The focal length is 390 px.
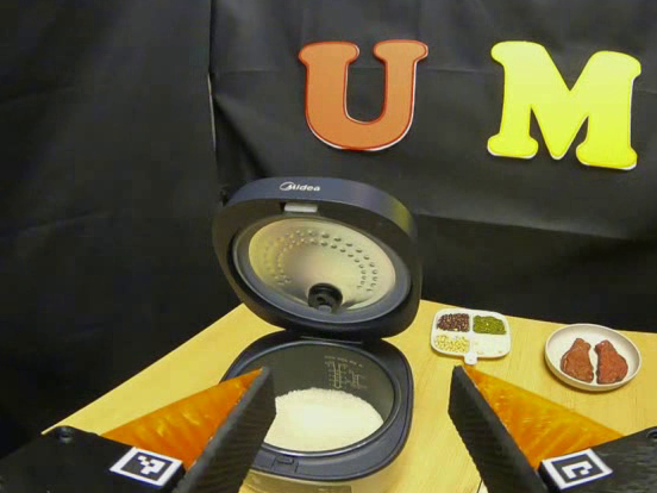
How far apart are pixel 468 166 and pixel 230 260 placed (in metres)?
0.571

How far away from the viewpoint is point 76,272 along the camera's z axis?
775 mm

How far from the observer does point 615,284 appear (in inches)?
26.79

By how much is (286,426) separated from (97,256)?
26.70 inches

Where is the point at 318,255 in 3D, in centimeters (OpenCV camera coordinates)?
(-1.1, 1.1, 38.7)

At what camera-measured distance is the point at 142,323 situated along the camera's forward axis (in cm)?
93.9

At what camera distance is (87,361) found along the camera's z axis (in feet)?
2.714

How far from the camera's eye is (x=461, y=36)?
646 mm

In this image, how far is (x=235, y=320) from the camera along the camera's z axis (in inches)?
28.82

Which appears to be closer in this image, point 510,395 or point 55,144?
point 510,395

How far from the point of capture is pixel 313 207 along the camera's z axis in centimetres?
31.5

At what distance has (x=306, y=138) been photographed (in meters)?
0.882

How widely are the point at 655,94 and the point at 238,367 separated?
36.77 inches

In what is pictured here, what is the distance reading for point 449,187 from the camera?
0.780 m

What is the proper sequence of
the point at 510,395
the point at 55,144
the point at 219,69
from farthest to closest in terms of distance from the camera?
1. the point at 219,69
2. the point at 55,144
3. the point at 510,395

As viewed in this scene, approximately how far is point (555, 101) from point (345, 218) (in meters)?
0.619

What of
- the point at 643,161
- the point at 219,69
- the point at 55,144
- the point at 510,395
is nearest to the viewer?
the point at 510,395

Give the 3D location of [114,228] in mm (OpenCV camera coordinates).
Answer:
(-529, -39, 829)

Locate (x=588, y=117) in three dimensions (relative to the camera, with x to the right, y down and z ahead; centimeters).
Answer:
(52.7, -29.4, 59.9)

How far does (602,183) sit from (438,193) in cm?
36.8

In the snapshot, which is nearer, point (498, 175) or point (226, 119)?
point (498, 175)

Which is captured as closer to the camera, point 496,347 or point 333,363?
point 333,363

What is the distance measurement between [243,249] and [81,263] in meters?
0.649
